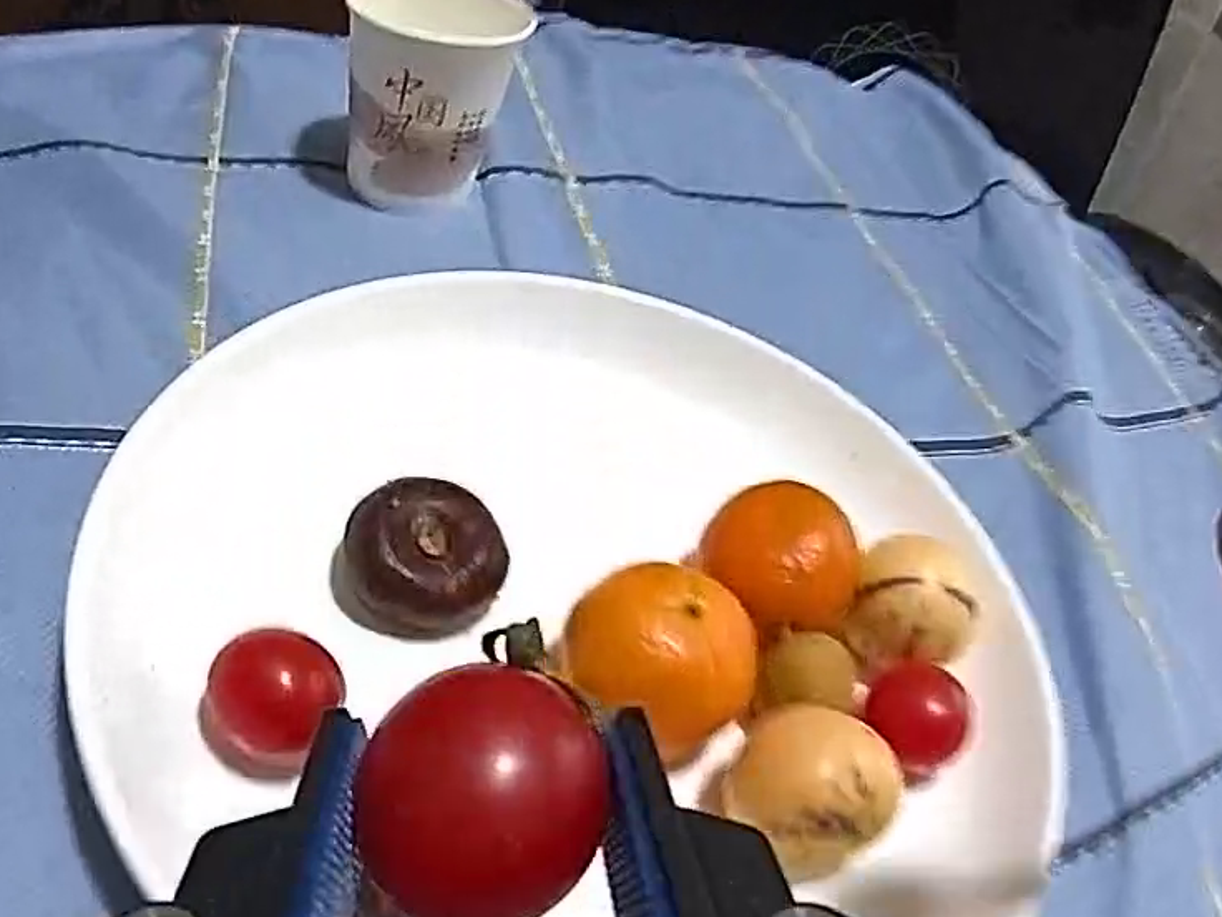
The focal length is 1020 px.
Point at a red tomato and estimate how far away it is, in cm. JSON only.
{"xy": [479, 786], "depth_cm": 10.5}
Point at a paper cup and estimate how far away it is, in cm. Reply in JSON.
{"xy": [432, 44], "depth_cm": 33.9}
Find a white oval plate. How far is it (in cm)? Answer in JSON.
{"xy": [590, 411], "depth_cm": 32.0}
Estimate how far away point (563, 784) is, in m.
0.11
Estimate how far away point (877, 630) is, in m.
0.26
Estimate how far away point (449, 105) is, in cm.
36.1
